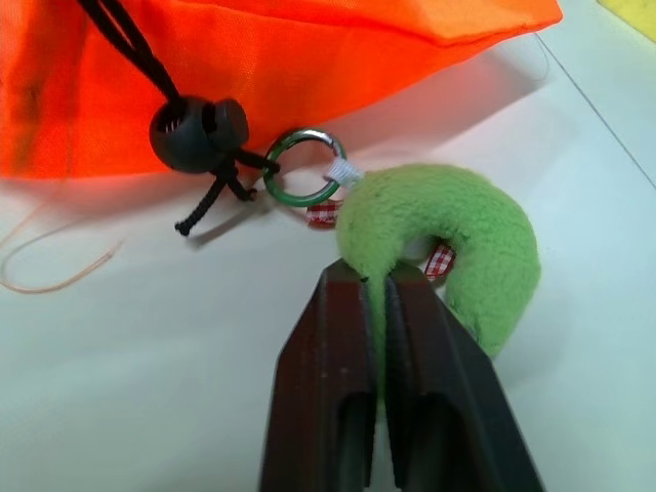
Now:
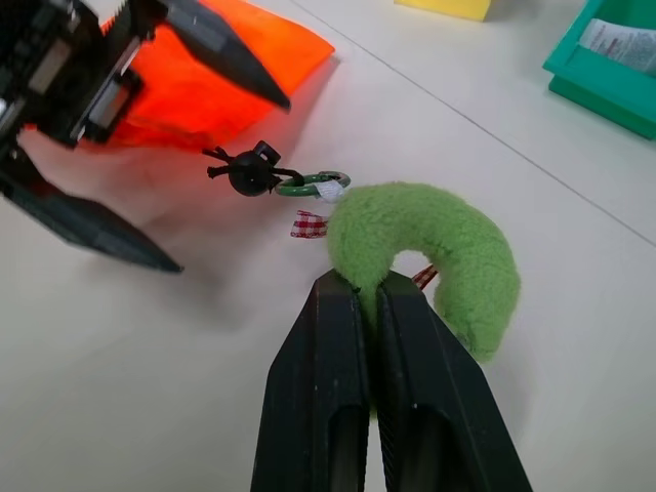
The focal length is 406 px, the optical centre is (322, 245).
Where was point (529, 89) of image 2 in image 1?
out of view
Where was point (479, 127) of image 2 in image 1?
out of view
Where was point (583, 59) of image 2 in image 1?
out of view
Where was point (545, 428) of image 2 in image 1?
out of view
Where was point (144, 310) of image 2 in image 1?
out of view
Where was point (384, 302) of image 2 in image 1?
on the gripper
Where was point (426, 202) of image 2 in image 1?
moved
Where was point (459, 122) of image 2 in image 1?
out of view
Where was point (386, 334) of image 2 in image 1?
on the gripper
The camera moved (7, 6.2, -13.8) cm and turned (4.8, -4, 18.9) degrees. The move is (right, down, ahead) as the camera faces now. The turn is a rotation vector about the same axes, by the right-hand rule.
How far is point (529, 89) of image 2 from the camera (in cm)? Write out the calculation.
In image 1: out of view, so can't triangulate
Depth: about 36.2 cm
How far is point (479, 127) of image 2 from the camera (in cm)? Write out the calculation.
In image 1: out of view, so can't triangulate
Depth: about 31.9 cm
